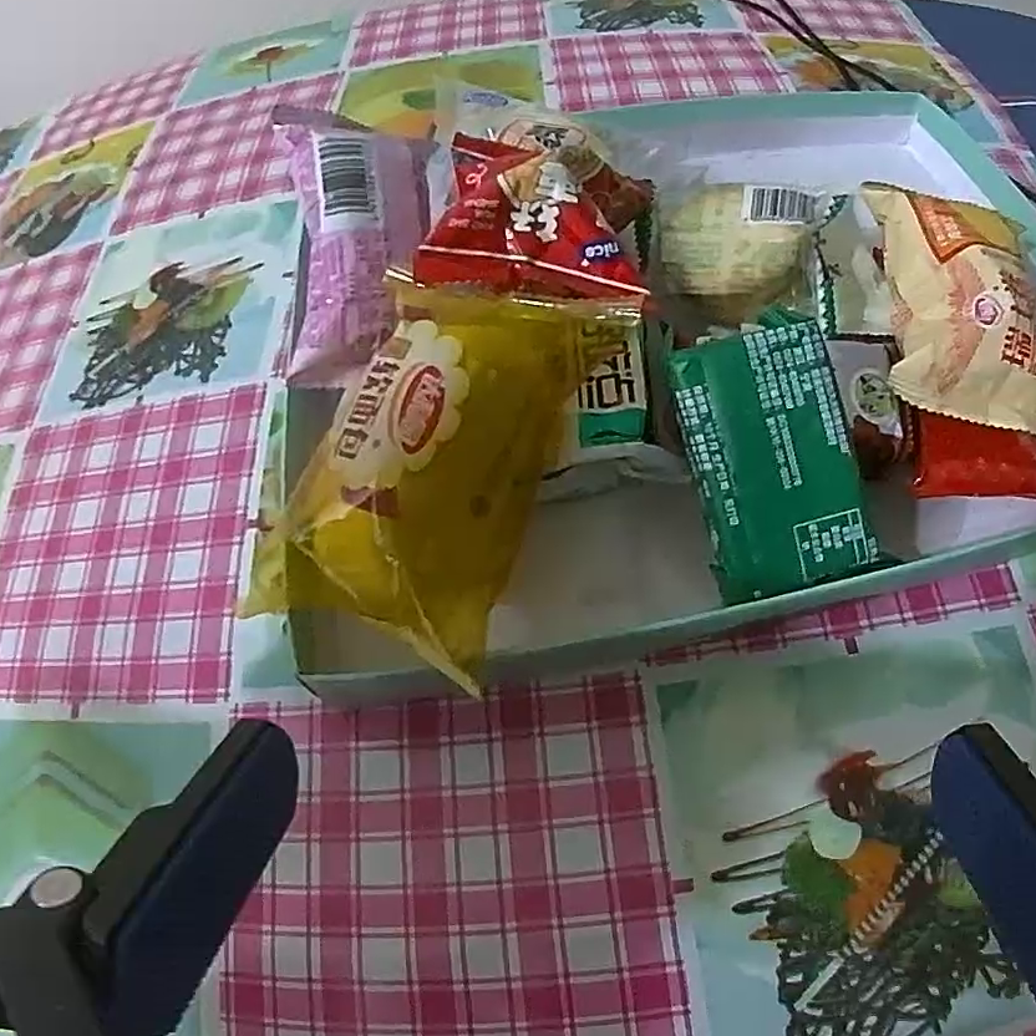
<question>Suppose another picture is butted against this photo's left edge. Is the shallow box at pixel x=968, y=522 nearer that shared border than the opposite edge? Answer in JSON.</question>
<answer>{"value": "no"}</answer>
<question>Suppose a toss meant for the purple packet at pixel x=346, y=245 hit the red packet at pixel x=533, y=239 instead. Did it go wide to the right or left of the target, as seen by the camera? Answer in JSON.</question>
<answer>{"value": "right"}</answer>
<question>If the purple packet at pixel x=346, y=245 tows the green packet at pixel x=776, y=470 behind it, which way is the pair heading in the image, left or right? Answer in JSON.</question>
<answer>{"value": "left"}</answer>
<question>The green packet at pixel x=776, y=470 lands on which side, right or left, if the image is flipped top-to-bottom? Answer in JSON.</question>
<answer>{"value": "right"}</answer>
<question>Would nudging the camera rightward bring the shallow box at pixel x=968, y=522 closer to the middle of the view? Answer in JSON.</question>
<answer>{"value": "yes"}</answer>
